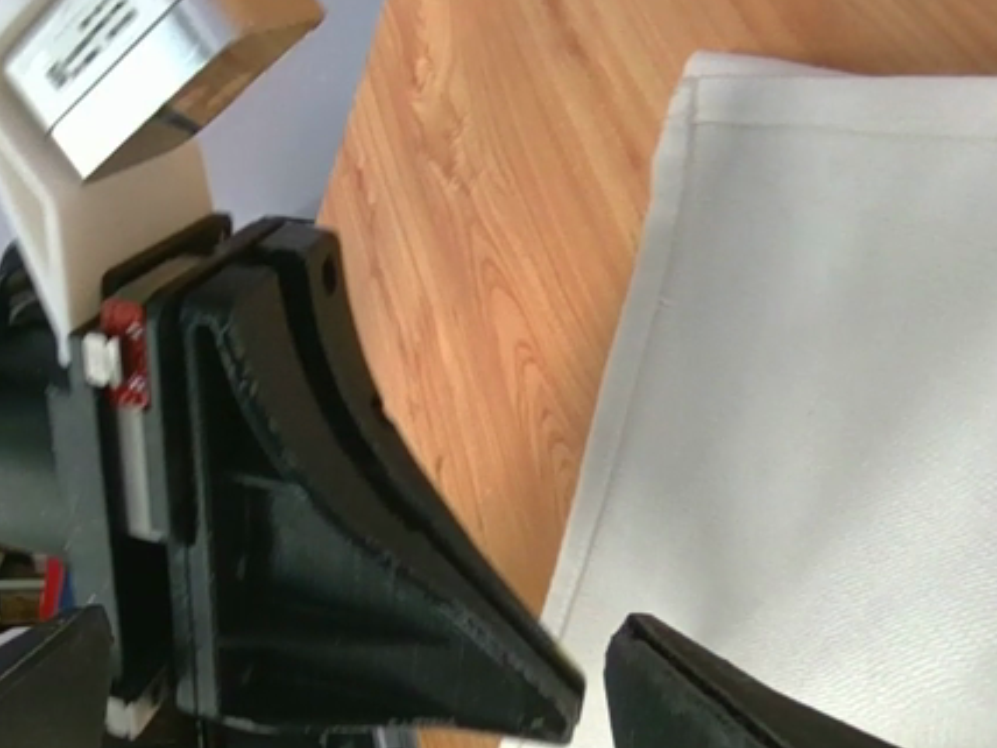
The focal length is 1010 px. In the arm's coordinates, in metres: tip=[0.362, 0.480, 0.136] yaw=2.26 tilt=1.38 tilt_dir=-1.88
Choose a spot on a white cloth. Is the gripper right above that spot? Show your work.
White cloth: pixel (972, 481)
Where the gripper would land: (933, 615)
Gap right in the picture ≈ 0.011 m
Gap up in the picture ≈ 0.025 m
Picture right, in the arm's axes = (cos(yaw), sin(yaw)) = (cos(2.26), sin(2.26)) = (-0.636, 0.772)
Picture up, in the arm's axes = (-sin(yaw), cos(yaw)) = (-0.772, -0.636)
Move = gap right * picture right + gap up * picture up = 0.011 * (-0.636, 0.772) + 0.025 * (-0.772, -0.636) = (-0.026, -0.007) m
New position = tip + move = (0.362, 0.480) + (-0.026, -0.007) = (0.336, 0.473) m
Length of the move = sqrt((-0.026)^2 + (-0.007)^2) = 0.027 m
Lined up (within 0.02 m)? 0.027 >= 0.02, so no
